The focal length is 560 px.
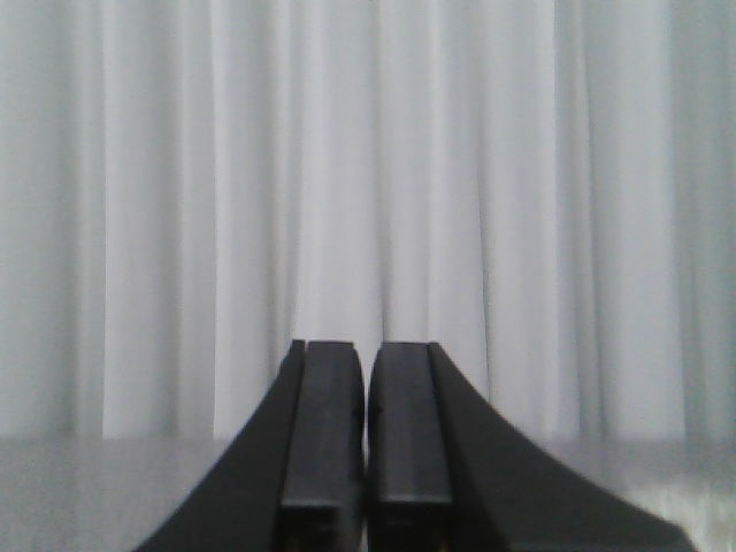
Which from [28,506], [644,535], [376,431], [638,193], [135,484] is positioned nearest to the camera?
[644,535]

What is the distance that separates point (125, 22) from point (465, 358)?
2.056 feet

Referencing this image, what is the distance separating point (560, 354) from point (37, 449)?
673mm

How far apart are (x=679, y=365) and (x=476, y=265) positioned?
27.8 centimetres

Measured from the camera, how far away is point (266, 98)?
2.512 ft

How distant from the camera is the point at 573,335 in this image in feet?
2.389

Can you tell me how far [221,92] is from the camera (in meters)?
0.750

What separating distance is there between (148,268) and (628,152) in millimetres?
656

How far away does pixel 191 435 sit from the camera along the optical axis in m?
0.766

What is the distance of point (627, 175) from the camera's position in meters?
0.739

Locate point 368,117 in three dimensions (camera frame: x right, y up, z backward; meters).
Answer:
(-0.001, 0.176, -0.749)

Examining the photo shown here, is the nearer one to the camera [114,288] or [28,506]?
[28,506]

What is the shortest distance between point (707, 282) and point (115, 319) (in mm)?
785

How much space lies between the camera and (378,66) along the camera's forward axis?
0.752 metres

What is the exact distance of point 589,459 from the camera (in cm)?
64.6

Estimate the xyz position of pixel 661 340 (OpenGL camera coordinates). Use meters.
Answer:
(0.371, -0.115, -0.720)

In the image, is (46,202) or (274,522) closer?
(274,522)

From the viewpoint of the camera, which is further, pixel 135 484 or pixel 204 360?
pixel 204 360

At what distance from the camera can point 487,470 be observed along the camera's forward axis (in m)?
0.071

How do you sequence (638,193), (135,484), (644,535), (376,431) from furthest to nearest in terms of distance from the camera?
(638,193) → (135,484) → (376,431) → (644,535)

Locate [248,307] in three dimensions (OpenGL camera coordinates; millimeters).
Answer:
(-162, -77, -760)

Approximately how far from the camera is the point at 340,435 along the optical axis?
8.4cm

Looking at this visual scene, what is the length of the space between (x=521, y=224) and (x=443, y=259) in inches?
4.48
